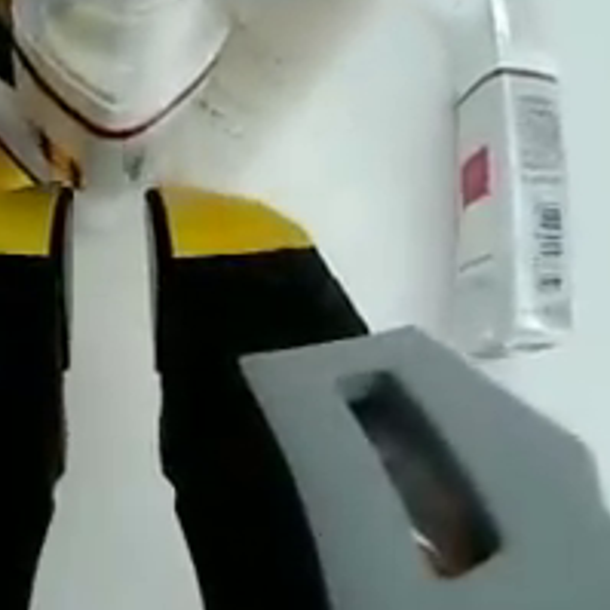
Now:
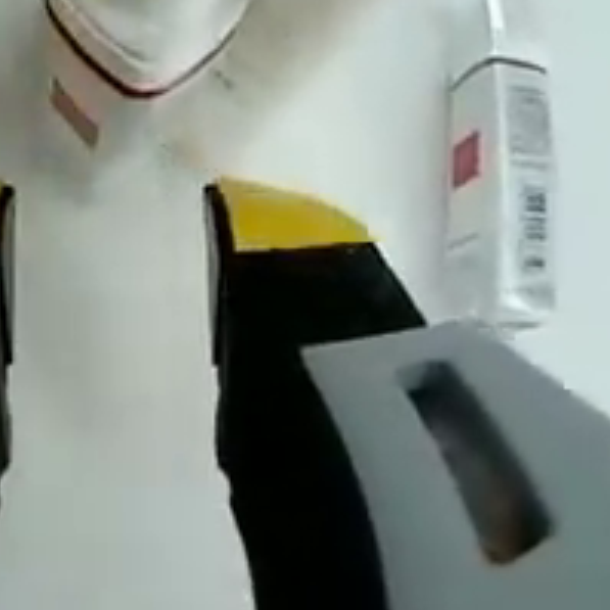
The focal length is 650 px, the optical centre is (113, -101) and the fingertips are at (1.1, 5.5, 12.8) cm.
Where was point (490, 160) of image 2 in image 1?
[500, 177]
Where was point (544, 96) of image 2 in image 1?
[554, 107]
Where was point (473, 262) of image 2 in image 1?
[487, 283]
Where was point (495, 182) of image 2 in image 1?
[506, 199]
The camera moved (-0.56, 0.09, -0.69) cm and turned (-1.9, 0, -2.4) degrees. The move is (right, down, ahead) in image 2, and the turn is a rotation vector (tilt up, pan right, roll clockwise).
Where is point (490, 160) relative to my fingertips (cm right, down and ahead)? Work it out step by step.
In image 1: (500, 177)
Lens distortion: too large to triangulate
Depth by eye ≈ 15.3 cm
Right of the camera ≈ 10.8 cm
Down from the camera ≈ 7.5 cm
From the fingertips = (right, down, depth) - fingertips = (10.8, 7.5, 15.3) - (1.1, 5.5, 12.8) = (9.7, 2.0, 2.5) cm
Is that point where the fingertips would close? no
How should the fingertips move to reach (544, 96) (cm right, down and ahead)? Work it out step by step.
In image 1: (554, 107)
Lens distortion: too large to triangulate
Depth by eye ≈ 16.2 cm
Right of the camera ≈ 13.3 cm
Down from the camera ≈ 6.1 cm
From the fingertips = (right, down, depth) - fingertips = (13.3, 6.1, 16.2) - (1.1, 5.5, 12.8) = (12.2, 0.6, 3.4) cm
Is that point where the fingertips would close? no
